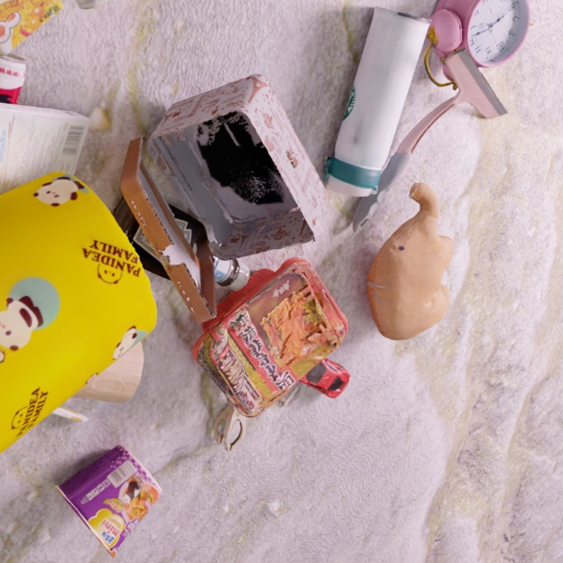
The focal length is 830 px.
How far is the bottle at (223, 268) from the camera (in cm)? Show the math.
Edge pixels: (116, 204), (240, 289)
Real span parallel to the image plane ≈ 17.7 cm
Span in pixels = sqrt((240 - 116)^2 + (289 - 204)^2) = 150 px
Distance from the camera = focal length * real span / span in pixels = 830 * 17.7 / 150 = 97.9 cm
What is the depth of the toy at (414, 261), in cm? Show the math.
Edge pixels: (417, 183), (404, 339)
Real span parallel to the image plane ≈ 21.2 cm
Span in pixels = sqrt((417 - 404)^2 + (339 - 183)^2) = 157 px
Distance from the camera = focal length * real span / span in pixels = 830 * 21.2 / 157 = 112.1 cm
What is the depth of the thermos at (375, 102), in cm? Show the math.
Edge pixels: (403, 14), (345, 195)
Real span parallel to the image plane ≈ 22.9 cm
Span in pixels = sqrt((403 - 345)^2 + (195 - 14)^2) = 190 px
Distance from the camera = focal length * real span / span in pixels = 830 * 22.9 / 190 = 100.0 cm
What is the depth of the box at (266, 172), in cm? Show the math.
Edge pixels: (244, 114), (272, 216)
Real span parallel to the image plane ≈ 12.5 cm
Span in pixels = sqrt((272 - 244)^2 + (216 - 114)^2) = 106 px
Distance from the camera = focal length * real span / span in pixels = 830 * 12.5 / 106 = 97.9 cm
